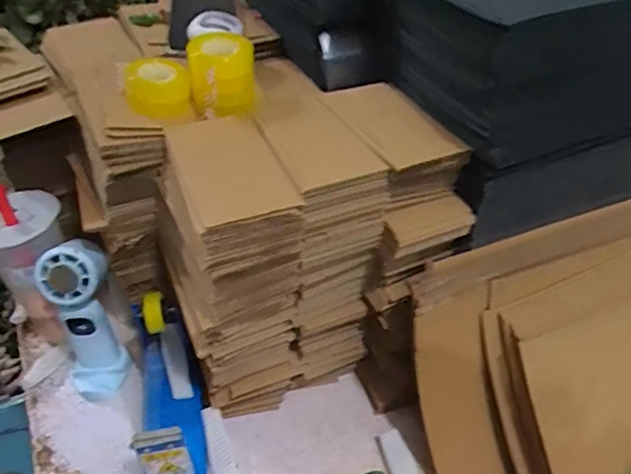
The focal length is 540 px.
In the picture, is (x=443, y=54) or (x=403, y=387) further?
(x=403, y=387)

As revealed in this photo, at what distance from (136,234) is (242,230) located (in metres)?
0.20

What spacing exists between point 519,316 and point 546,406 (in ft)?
0.28

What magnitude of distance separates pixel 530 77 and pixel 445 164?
95 mm

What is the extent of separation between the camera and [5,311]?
77.25 inches

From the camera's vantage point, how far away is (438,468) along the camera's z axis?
0.54 metres

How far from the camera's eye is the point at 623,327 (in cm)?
52.4

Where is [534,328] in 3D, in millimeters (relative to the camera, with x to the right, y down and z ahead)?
(207, 86, 508)

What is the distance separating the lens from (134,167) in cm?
51.0

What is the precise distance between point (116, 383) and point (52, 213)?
210mm

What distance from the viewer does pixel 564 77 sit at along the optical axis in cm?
44.6

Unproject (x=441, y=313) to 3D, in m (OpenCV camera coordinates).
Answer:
(0.117, 0.071, 0.499)

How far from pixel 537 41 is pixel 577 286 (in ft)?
0.80

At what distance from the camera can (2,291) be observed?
2.25 metres

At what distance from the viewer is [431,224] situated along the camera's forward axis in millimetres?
499

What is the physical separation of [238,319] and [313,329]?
0.11m

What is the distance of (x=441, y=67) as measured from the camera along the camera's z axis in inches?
18.44

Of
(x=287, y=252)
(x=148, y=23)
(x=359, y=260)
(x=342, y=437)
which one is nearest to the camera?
(x=287, y=252)

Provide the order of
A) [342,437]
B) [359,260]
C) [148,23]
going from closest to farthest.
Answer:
[359,260], [342,437], [148,23]

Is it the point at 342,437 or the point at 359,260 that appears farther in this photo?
the point at 342,437

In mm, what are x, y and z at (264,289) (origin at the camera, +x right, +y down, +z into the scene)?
(-44, 46, 473)

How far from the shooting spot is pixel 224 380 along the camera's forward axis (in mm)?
560

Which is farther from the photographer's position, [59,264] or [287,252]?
[59,264]
